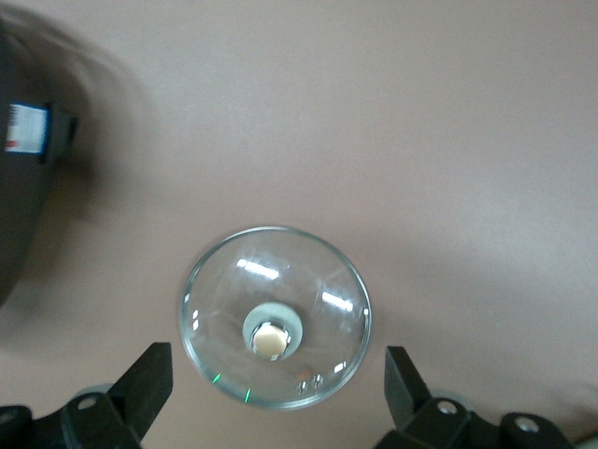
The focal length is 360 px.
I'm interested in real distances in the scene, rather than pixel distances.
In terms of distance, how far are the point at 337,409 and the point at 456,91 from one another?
421 mm

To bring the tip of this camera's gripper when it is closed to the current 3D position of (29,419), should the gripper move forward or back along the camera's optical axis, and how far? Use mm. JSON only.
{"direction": "back", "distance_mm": 65}

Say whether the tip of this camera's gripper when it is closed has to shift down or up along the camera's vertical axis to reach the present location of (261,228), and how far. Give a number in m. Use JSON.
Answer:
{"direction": "up", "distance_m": 0.062}

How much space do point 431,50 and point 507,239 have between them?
0.24m

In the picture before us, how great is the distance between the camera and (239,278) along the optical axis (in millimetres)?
449

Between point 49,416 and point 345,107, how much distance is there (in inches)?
15.29

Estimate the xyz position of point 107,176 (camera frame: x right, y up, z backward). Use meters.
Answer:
(-0.237, 0.064, -0.439)

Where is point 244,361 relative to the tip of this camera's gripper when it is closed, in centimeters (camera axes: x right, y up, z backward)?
(-6.4, -10.9, -30.3)

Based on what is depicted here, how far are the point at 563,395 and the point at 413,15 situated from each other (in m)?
0.50

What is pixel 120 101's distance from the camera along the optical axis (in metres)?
0.42

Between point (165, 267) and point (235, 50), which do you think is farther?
point (165, 267)

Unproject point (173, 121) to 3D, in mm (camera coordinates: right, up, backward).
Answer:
(-152, 127, -427)

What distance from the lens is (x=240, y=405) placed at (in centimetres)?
48.1

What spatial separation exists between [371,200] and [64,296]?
0.41m

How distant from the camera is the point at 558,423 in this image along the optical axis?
0.47 m

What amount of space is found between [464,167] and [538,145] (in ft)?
0.29

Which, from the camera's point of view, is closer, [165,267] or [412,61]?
[412,61]

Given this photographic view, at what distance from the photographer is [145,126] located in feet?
1.41

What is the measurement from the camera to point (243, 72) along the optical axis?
0.41 metres

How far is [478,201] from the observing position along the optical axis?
429 mm

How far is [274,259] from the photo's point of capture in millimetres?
445

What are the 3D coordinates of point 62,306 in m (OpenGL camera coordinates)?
(-0.313, -0.101, -0.468)

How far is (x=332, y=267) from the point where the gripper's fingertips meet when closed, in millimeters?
285

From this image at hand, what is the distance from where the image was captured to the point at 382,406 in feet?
1.55

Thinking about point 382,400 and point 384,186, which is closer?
point 384,186
